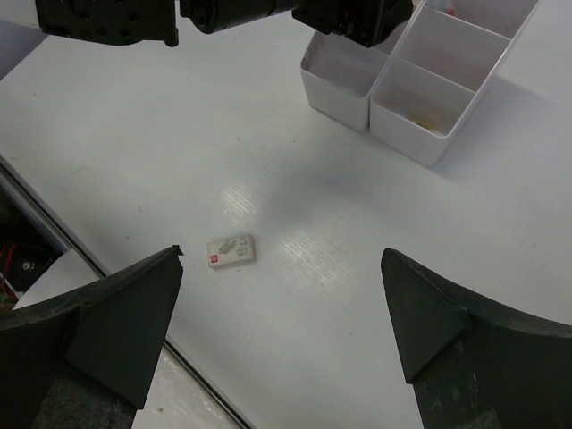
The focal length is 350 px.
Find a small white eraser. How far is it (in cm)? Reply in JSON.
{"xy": [235, 250], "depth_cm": 40.7}
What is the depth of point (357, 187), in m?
0.423
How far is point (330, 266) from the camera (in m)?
0.399
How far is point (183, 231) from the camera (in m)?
0.443
